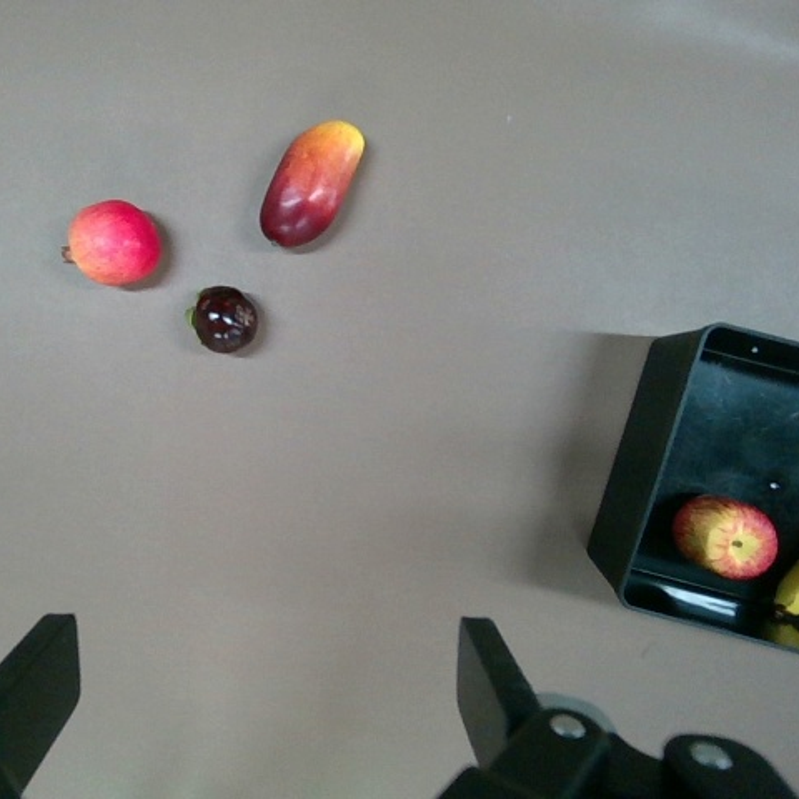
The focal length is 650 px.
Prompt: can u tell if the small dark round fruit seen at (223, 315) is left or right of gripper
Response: Left, no doubt.

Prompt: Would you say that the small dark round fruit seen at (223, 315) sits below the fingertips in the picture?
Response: No.

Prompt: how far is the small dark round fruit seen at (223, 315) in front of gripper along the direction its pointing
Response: 41.6 cm from the fingertips.

